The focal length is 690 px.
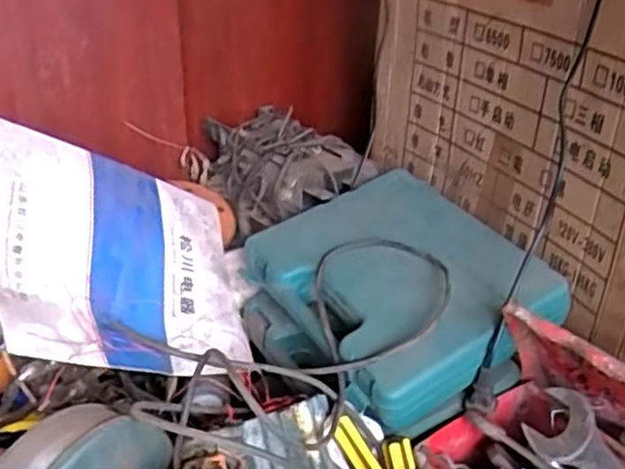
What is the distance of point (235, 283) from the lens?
76.9 centimetres

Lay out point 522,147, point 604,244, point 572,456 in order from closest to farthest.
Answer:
point 572,456
point 604,244
point 522,147

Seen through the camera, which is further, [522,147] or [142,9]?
[142,9]

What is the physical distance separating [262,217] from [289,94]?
0.355 m

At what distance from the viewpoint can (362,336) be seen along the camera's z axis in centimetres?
59.2

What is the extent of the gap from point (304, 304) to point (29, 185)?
0.264 meters

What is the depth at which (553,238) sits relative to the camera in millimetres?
645

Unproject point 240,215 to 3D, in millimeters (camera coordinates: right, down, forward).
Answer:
(-87, -23, 849)

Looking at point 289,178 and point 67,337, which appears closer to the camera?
point 67,337

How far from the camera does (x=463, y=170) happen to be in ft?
2.489

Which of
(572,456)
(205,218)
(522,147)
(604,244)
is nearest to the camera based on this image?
(572,456)

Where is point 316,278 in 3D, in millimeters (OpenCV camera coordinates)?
(5, 43, 670)

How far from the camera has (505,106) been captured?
68.5cm

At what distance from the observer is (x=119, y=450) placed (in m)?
0.453

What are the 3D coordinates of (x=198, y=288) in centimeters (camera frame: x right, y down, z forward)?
(-11.6, 5.5, 71.7)

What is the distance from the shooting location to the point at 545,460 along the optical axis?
54.9cm

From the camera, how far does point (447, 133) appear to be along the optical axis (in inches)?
30.66

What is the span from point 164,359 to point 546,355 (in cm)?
34.2

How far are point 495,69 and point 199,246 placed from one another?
0.360 meters

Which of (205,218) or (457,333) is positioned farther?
(205,218)

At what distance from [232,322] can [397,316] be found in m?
0.214

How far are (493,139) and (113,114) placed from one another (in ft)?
1.447

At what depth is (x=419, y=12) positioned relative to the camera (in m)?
0.776
